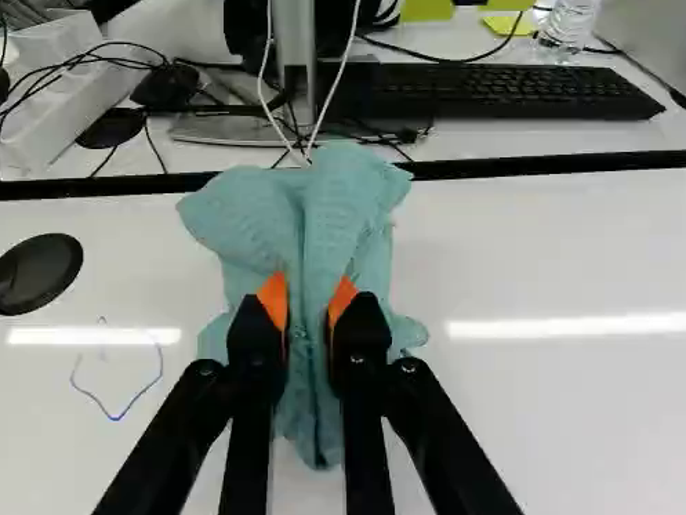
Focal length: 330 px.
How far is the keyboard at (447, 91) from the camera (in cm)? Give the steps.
True size: about 40.9 cm
Edges: (337, 91), (642, 91)
Apparent size = 642 - 337 = 305 px
Depth = focal length * true size / apparent size = 330 * 40.9 / 305 = 44.3 cm
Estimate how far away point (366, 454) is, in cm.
9.4
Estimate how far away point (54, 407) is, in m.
0.238
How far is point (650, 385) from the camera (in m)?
0.236
